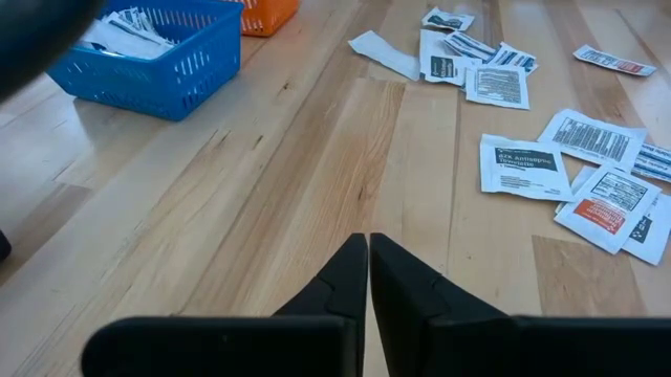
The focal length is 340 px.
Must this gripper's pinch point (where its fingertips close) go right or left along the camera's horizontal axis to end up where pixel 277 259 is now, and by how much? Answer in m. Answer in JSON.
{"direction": "left", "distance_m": 0.042}

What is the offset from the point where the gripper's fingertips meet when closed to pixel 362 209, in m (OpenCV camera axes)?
(0.004, -0.008, 0.090)

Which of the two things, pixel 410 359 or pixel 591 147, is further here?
pixel 591 147

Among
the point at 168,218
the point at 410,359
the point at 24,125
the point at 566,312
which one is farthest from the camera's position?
the point at 24,125

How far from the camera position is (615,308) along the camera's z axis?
15.4 centimetres

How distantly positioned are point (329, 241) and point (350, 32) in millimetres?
275

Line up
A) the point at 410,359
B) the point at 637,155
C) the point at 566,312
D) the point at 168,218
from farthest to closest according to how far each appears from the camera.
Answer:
the point at 637,155, the point at 168,218, the point at 566,312, the point at 410,359

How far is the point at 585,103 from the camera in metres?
0.266

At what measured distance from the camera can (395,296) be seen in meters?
0.075

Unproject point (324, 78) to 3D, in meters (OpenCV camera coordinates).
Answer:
(-0.012, -0.103, 0.306)

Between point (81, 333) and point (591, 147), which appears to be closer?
point (81, 333)

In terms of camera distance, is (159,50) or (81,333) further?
(159,50)

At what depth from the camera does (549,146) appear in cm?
23.1

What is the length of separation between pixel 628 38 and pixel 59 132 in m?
0.531

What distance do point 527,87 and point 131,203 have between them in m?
0.313

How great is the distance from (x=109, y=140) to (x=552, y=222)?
0.303 meters

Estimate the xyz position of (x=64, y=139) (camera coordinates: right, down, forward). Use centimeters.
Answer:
(-20.8, -4.0, 25.5)

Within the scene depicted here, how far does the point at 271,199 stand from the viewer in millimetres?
207

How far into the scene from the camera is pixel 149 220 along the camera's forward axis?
0.199 meters

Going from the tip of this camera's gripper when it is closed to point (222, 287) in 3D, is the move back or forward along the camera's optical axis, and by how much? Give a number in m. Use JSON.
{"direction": "forward", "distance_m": 0.058}

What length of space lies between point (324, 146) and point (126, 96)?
163 mm

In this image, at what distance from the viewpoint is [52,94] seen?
0.301 m

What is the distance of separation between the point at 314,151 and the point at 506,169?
0.127 metres

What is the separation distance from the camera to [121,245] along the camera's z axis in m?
0.187

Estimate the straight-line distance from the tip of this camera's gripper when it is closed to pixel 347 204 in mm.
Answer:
94

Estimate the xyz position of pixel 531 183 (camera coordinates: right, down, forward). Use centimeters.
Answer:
(11.8, -0.5, 20.6)

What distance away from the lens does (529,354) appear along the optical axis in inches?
1.41
